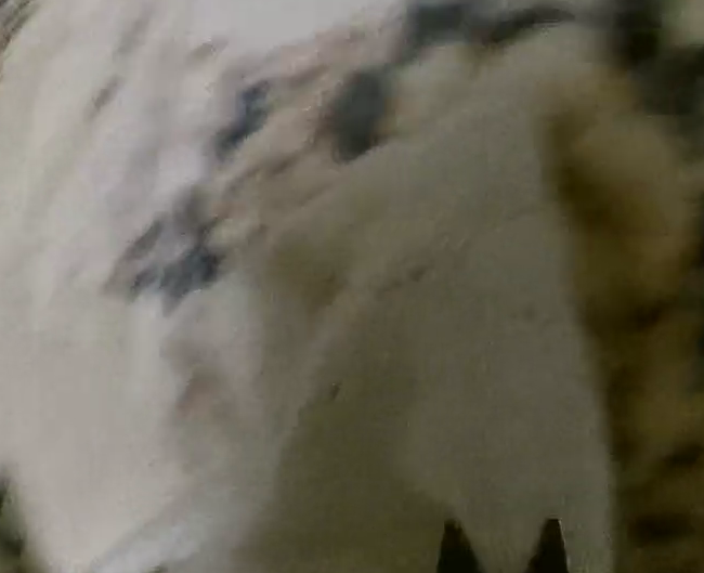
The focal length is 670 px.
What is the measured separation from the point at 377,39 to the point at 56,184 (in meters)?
0.17

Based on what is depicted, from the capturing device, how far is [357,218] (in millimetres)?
176

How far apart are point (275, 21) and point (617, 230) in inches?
5.53

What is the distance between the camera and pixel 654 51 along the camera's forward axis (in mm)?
136

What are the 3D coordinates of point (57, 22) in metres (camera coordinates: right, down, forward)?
(-0.164, -0.143, 0.318)

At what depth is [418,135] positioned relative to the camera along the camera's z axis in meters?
0.17

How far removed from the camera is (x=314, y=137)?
194 millimetres

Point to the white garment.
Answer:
(419, 411)

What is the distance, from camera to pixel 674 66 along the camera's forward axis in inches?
5.28

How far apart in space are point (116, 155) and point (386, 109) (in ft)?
0.42

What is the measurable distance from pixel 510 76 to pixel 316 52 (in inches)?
2.76

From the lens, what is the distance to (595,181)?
139 millimetres

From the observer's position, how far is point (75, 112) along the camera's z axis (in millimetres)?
284

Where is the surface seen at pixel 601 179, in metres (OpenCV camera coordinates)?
(0.054, -0.024, 0.139)

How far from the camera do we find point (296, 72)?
20.5cm
